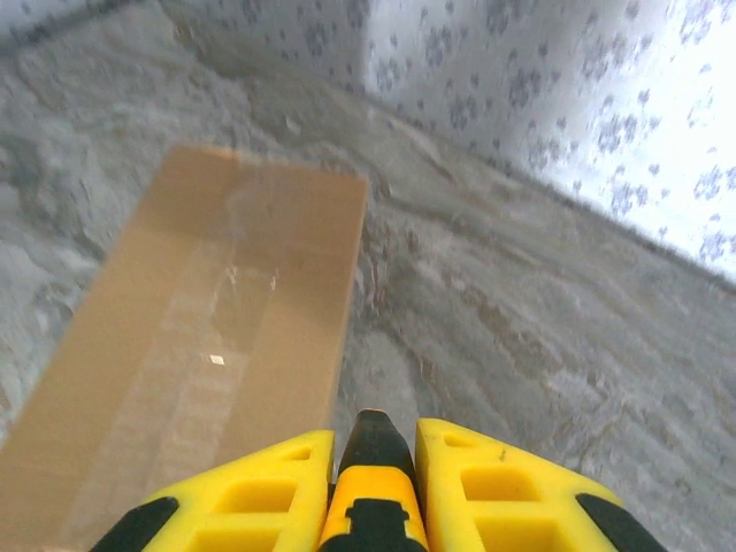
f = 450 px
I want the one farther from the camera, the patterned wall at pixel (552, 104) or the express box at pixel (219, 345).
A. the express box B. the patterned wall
B
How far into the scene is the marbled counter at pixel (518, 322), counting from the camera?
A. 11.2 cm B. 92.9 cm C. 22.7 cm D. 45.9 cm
D
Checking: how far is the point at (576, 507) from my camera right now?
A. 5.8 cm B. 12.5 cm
A
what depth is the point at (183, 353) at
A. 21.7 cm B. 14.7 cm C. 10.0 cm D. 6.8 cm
A
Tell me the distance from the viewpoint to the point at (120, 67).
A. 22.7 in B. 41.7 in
A
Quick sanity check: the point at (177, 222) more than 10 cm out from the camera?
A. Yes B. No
A
